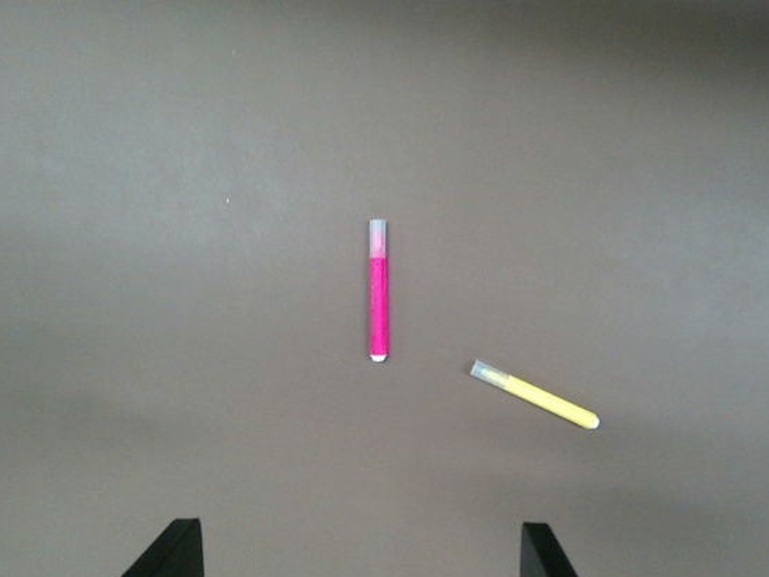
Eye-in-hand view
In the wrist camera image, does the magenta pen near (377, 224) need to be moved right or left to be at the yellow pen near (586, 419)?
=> Right.
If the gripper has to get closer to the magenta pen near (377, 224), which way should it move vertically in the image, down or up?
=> Up.
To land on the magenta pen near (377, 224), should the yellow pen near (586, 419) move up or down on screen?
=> Up.
